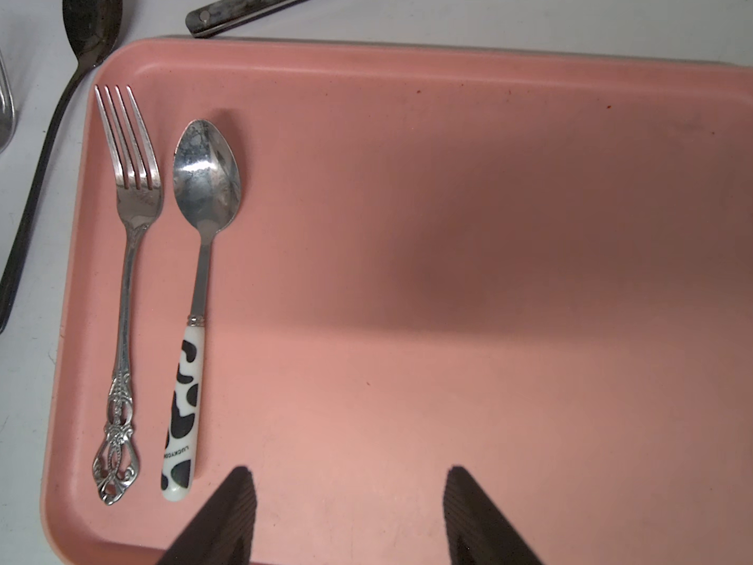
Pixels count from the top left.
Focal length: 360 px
(1) If objects in the photo were listed from top to bottom, which of the silver filigree fork at (x=125, y=277) or the cow-patterned spoon at (x=206, y=173) would come earlier?
Solution: the cow-patterned spoon
(2) Using top-left origin pixel coordinates, which of the silver filigree fork at (x=125, y=277) or the cow-patterned spoon at (x=206, y=173) has the maximum vertical coordinate?
Solution: the silver filigree fork
